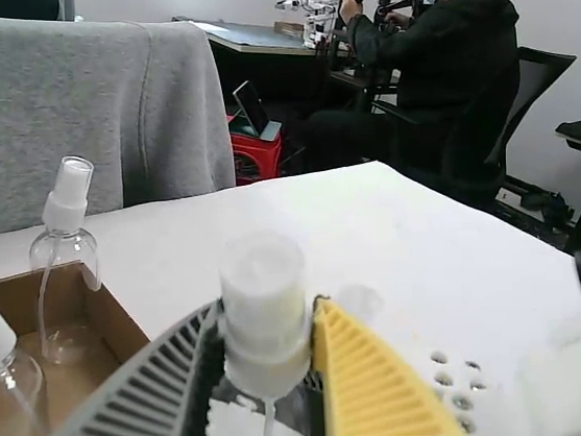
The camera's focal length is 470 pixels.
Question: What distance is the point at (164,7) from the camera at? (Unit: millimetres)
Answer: 2520 mm

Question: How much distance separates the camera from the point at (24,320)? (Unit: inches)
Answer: 15.5 in

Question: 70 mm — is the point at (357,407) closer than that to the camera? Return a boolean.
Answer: false

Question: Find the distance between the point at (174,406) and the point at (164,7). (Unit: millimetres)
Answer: 2775 mm

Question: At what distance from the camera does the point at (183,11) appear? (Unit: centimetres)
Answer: 258.6 cm

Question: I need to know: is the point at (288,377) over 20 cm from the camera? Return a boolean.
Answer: false

